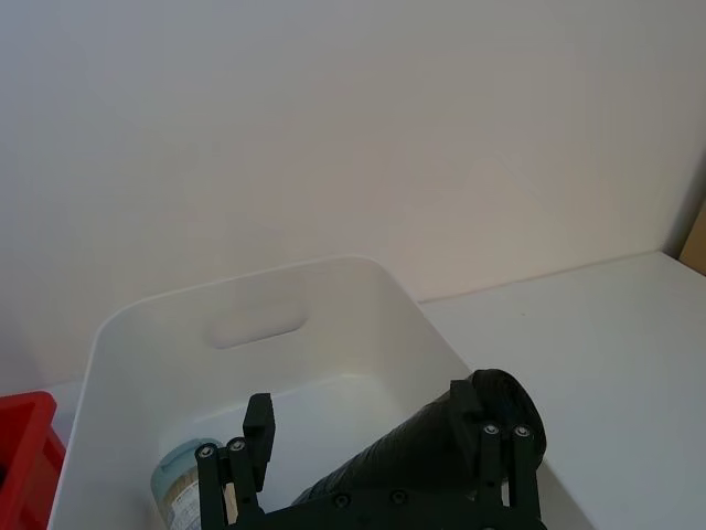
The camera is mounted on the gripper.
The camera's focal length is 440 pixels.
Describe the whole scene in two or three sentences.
A white plastic bin with a handle slot stands on a white surface against a pale wall, with a container with a bluish top inside it. Black gripper parts and a dark, roughly cylindrical object are in the foreground. Part of a red container shows at the left edge, and a bit of something brown at the right edge.
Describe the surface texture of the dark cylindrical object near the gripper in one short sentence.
Its surface looks finely ridged or wrinkled.
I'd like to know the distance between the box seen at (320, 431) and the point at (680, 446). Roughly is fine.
Just about 267 millimeters.
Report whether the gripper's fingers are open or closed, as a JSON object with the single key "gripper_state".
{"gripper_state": "open"}
